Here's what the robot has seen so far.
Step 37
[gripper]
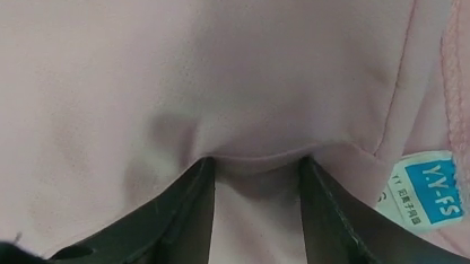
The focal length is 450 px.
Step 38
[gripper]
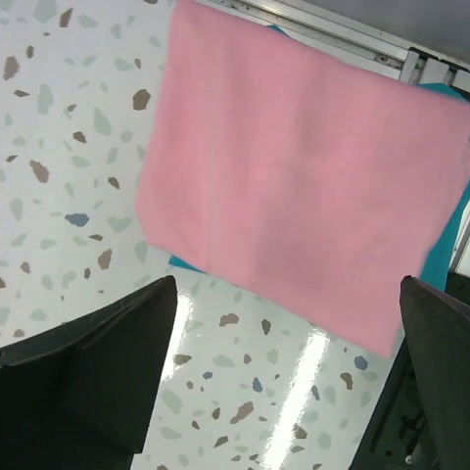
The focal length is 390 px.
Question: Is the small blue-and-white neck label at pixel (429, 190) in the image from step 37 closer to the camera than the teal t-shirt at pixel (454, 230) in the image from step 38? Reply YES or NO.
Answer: YES

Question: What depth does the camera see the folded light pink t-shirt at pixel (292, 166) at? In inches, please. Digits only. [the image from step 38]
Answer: 11.4

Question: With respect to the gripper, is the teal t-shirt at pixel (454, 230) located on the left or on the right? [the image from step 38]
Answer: right

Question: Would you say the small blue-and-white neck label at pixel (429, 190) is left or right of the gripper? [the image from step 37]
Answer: right

